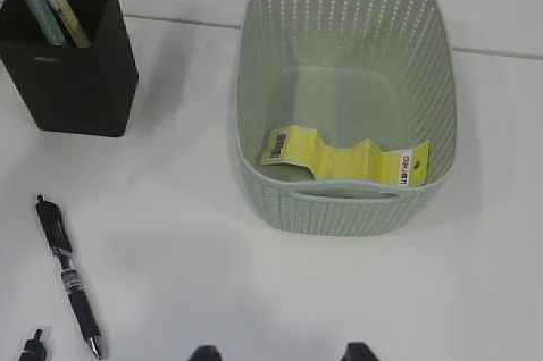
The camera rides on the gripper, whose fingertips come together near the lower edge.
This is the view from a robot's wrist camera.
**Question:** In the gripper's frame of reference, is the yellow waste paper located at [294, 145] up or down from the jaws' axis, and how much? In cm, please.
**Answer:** down: 4.2 cm

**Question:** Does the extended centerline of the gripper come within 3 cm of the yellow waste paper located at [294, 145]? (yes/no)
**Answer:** no

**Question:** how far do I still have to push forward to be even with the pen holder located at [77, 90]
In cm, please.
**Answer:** approximately 34.6 cm

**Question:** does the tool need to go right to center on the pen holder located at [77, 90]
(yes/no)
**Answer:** no

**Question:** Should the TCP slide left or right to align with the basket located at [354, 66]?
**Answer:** right

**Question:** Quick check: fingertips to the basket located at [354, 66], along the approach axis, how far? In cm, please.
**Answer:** approximately 43.7 cm

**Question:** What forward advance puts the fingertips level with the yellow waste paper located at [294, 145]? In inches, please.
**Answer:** approximately 13.7 in

